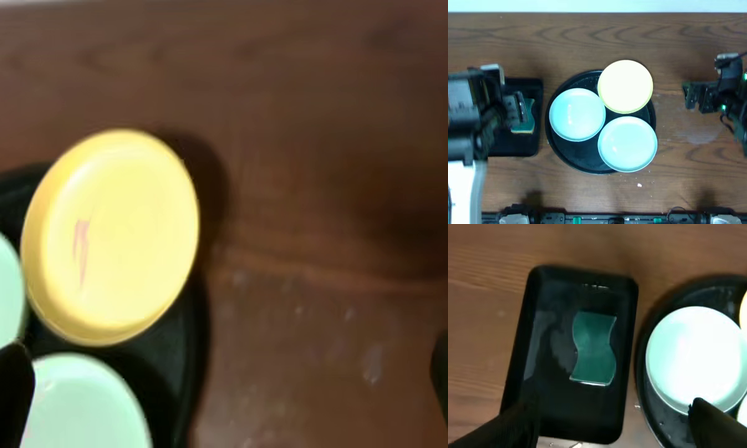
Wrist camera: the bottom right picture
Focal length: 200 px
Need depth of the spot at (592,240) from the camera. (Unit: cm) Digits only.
40.2
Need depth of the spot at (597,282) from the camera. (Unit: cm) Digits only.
37.7
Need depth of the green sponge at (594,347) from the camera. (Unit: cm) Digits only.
33.7
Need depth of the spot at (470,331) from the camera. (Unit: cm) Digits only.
38.2
